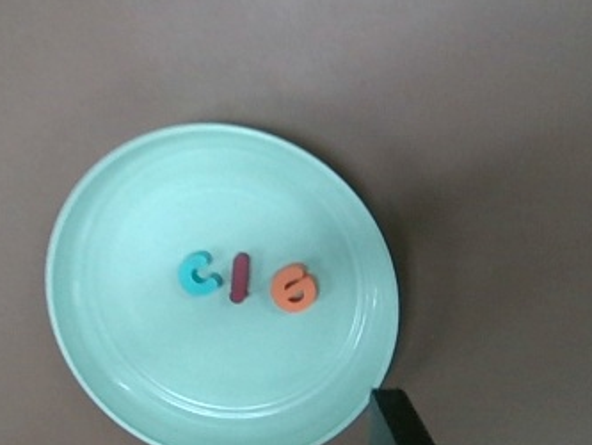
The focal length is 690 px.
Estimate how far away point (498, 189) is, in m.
0.361
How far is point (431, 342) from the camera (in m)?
0.380
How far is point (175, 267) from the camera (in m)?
0.397
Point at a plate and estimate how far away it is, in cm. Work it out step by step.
Position in the image: (219, 380)
Endpoints: (94, 166), (349, 422)
Apparent span = √((349 − 94)² + (422 − 166)²) = 361 px
Actual span ≈ 19.6 cm
Depth = focal length × actual span ÷ apparent span = 690 × 19.6 ÷ 361 = 37.5 cm
